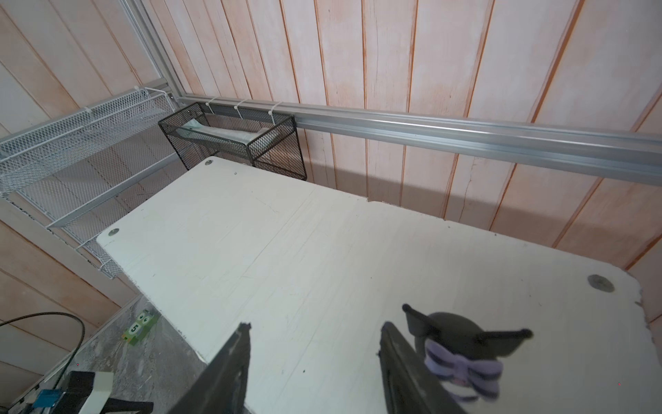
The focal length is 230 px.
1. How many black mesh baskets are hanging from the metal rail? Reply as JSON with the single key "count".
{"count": 1}
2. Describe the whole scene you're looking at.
I'm looking down at a worn white tabletop that is mostly bare, with a dark grey object bearing a purple bow near my gripper fingers. Behind it, a metal rail runs along a wall of pinkish wood-look panels, with a black mesh basket hanging from it. White mesh shelving is on the left, and a grey floor with a small green item and a cable shows at the lower left.
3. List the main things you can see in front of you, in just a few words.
White tabletop, dark object with purple bow, black mesh basket, white mesh shelving, metal rail, gripper fingers
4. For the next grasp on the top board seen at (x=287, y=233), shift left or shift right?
left
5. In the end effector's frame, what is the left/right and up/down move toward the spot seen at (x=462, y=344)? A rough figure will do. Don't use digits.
right three inches, down one inch
